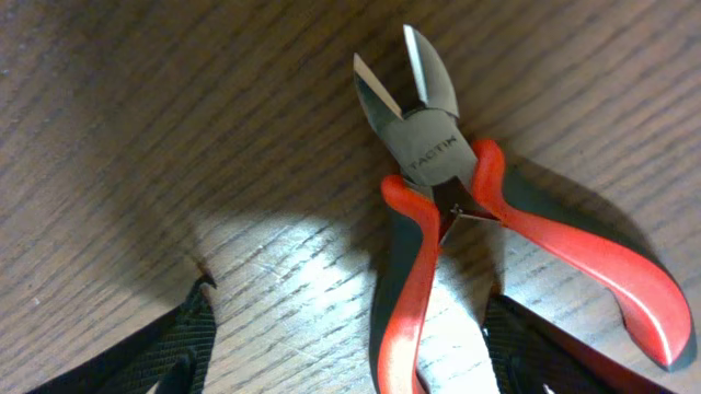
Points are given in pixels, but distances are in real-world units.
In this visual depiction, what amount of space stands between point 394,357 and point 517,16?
0.079 metres

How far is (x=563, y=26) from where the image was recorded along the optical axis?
0.068 metres

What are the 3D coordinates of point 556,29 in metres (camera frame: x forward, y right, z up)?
(0.068, 0.041, 0.032)

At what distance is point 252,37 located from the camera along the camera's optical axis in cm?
7.0

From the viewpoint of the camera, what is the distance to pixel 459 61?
7.1 cm

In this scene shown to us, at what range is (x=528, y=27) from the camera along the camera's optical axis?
6.8 centimetres

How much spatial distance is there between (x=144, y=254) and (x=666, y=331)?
0.130 metres

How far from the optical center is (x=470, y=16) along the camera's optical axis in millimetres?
68

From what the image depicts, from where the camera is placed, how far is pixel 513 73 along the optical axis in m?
0.072

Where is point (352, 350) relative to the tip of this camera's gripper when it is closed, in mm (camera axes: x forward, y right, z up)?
(8, 2, -10)

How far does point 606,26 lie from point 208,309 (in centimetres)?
11.1

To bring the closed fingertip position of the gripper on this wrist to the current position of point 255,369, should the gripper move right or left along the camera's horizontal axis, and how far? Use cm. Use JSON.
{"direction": "left", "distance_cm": 2.7}

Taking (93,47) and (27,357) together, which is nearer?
(93,47)

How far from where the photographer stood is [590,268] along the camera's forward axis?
0.257 feet

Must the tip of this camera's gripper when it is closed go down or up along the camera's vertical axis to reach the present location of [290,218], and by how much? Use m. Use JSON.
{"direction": "up", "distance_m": 0.029}

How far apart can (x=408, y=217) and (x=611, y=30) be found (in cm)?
5.4

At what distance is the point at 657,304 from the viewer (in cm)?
8.2

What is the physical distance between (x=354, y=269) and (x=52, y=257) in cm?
7.8

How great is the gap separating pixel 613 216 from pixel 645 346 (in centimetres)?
3.9

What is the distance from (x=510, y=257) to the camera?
0.294ft

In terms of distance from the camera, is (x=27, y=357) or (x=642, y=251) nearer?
(x=642, y=251)

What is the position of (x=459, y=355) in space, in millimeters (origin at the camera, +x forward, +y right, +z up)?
(103, 33, -47)

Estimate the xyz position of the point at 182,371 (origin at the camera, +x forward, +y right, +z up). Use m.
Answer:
(0.084, -0.040, -0.042)

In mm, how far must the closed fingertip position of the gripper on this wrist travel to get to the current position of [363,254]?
21

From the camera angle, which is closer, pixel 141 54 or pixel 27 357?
pixel 141 54
